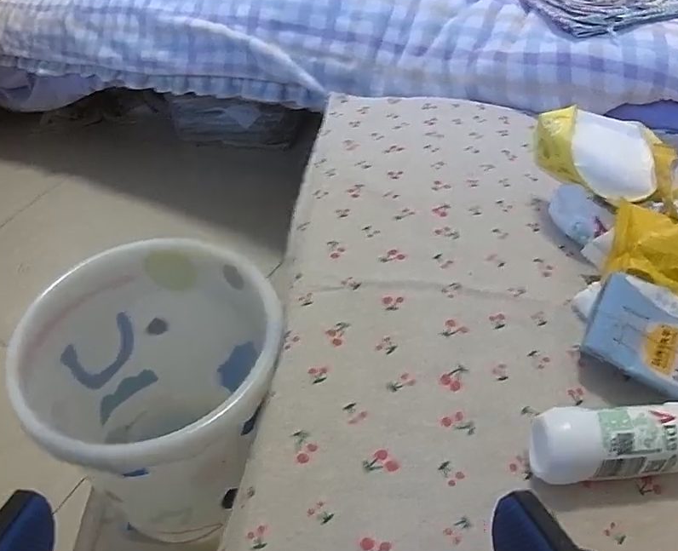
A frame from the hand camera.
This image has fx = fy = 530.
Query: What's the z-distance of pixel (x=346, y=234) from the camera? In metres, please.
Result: 0.384 metres
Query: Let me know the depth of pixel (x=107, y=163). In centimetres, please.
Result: 107.2 centimetres
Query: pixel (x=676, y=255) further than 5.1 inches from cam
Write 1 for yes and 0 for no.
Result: 1
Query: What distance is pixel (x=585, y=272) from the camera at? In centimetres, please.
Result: 35.4 centimetres
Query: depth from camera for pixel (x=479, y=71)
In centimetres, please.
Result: 55.4 centimetres
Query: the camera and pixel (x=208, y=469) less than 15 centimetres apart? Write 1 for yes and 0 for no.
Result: 0
